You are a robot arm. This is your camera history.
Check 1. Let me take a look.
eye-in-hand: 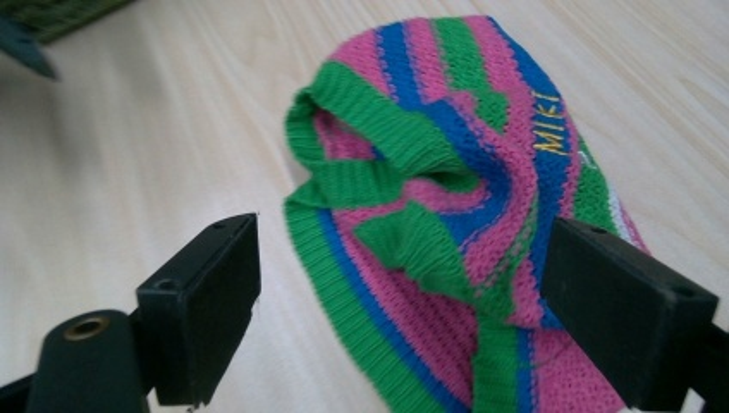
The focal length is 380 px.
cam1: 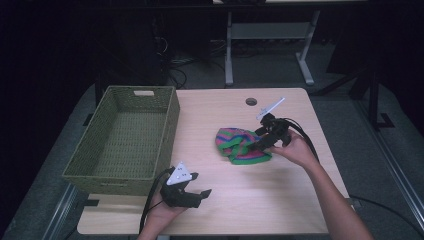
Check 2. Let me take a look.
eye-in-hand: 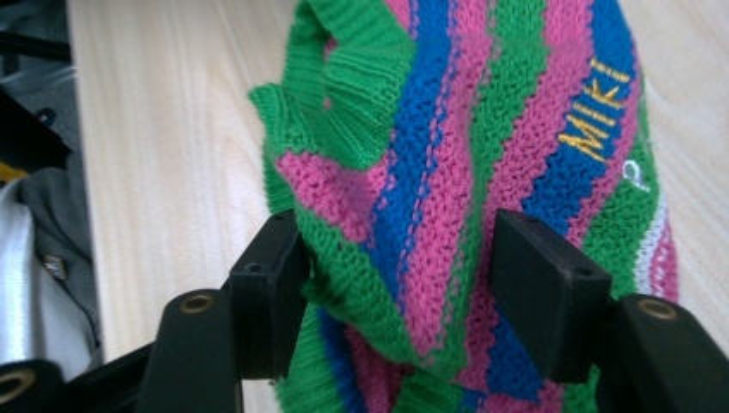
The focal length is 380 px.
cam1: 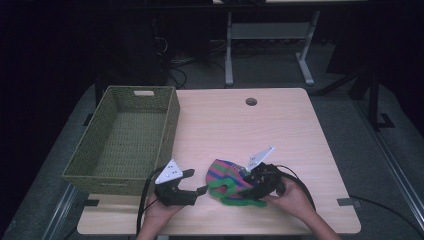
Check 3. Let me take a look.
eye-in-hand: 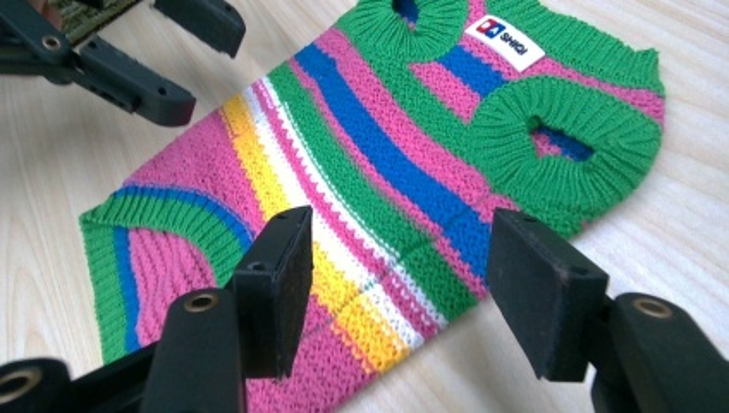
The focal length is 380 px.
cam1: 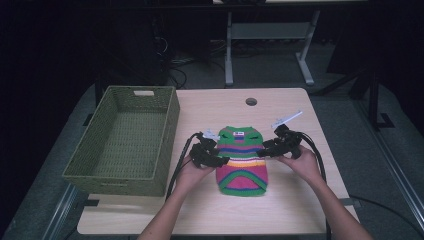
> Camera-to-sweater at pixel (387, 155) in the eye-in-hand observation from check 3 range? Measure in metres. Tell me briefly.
About 0.167 m.
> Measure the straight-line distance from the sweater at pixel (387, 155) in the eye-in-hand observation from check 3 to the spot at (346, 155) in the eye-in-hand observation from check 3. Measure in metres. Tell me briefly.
Just about 0.019 m.
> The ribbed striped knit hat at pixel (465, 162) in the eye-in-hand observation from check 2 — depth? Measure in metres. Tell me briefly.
Looks like 0.086 m.
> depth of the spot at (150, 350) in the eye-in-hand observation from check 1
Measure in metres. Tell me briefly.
0.063 m, roughly.
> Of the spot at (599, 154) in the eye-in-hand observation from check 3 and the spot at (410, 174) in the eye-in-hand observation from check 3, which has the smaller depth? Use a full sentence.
The spot at (599, 154) in the eye-in-hand observation from check 3 is the nearer one.
